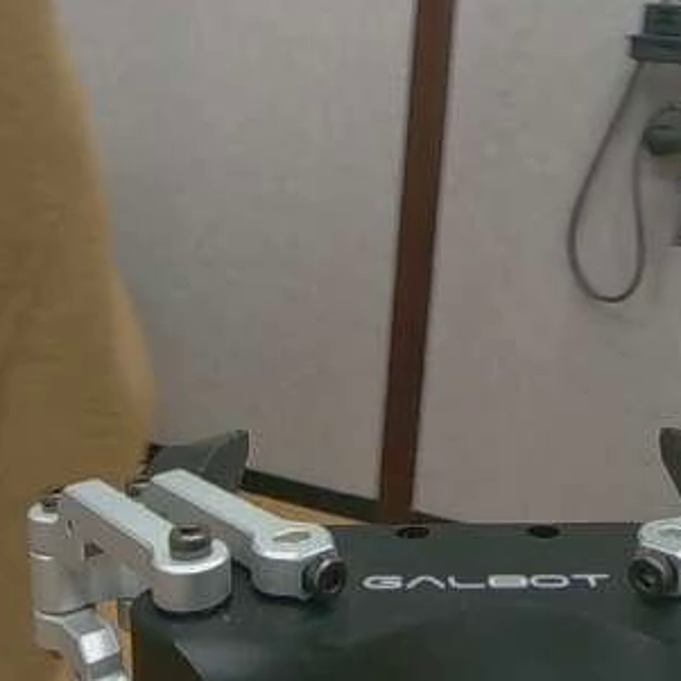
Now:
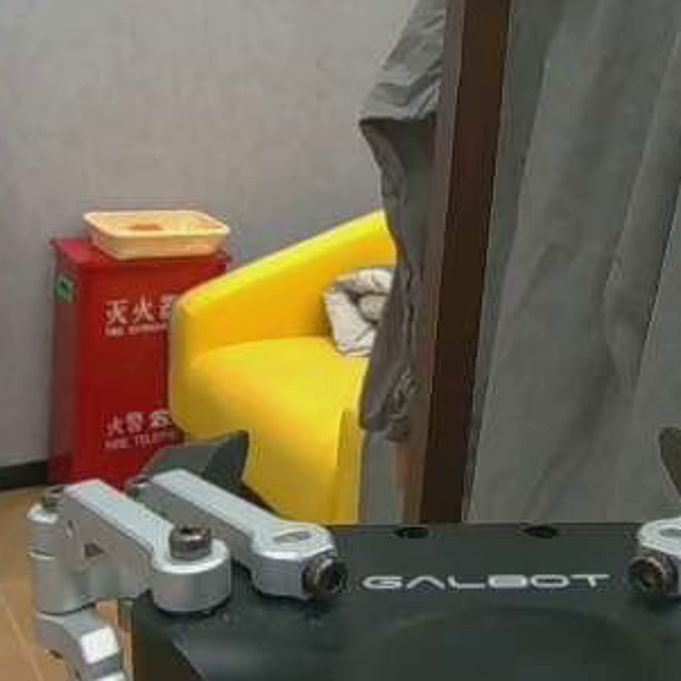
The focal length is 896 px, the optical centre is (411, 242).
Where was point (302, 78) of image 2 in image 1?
out of view
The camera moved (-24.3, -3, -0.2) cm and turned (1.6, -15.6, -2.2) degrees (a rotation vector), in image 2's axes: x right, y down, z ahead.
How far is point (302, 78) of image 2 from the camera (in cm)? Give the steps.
Same point in image 1: out of view, so can't triangulate
Depth by eye ≈ 218.3 cm
